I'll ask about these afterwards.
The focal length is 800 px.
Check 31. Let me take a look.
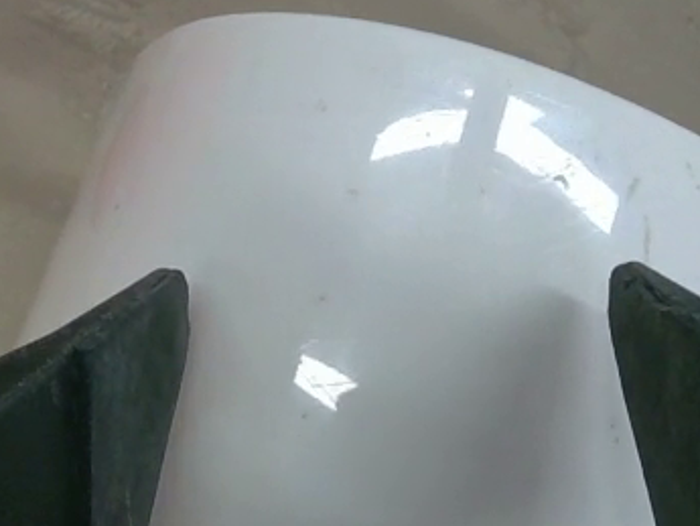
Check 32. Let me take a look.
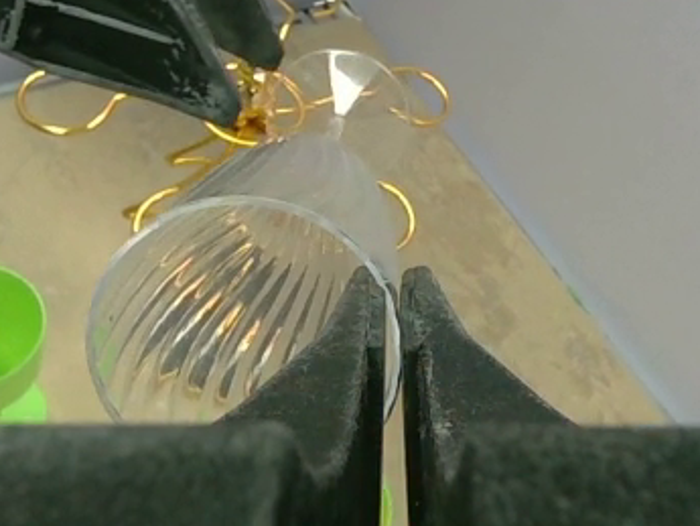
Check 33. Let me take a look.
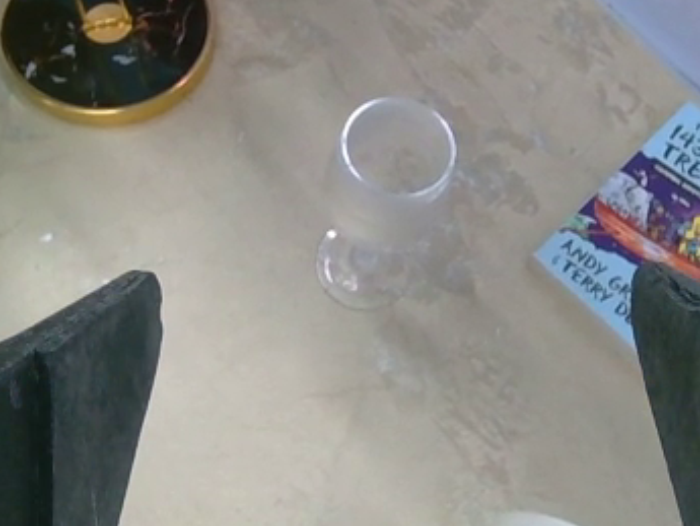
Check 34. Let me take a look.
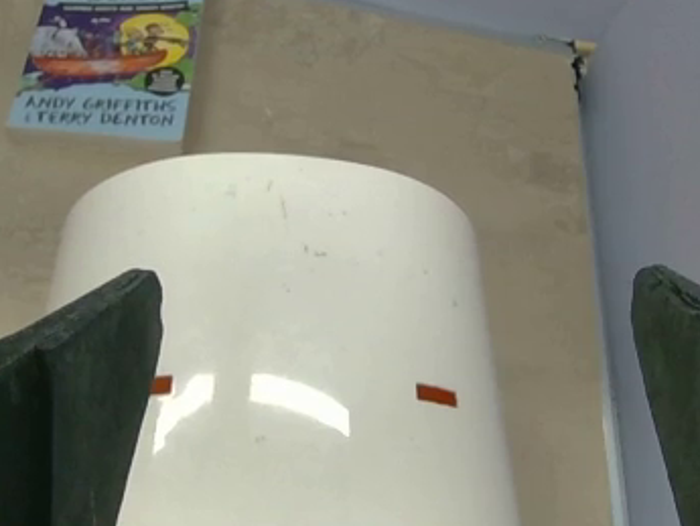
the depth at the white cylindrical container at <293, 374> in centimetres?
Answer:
It's about 30.8 centimeters away.
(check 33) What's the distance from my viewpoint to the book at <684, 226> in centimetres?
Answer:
Somewhere near 57.4 centimeters.
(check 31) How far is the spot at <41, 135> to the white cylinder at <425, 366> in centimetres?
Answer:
Looks like 26.5 centimeters.
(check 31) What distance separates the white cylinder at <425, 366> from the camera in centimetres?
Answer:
It's about 15.1 centimeters away.
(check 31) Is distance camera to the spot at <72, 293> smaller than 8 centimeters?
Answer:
nope
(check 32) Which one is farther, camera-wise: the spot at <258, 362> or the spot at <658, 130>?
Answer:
That's the spot at <658, 130>.
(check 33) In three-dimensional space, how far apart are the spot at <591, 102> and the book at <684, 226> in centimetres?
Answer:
12.8 centimeters or so.
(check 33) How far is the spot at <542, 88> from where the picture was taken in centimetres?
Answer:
The camera is 63.0 centimeters from the spot at <542, 88>.
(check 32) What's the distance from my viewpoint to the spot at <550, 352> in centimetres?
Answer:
Depth: 80.6 centimeters.
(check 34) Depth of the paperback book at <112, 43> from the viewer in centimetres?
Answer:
It's 65.3 centimeters away.
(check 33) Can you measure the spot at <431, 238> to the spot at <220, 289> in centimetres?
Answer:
I'd say 15.3 centimeters.
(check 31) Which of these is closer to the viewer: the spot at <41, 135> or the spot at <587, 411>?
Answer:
It looks like the spot at <587, 411> is nearer.
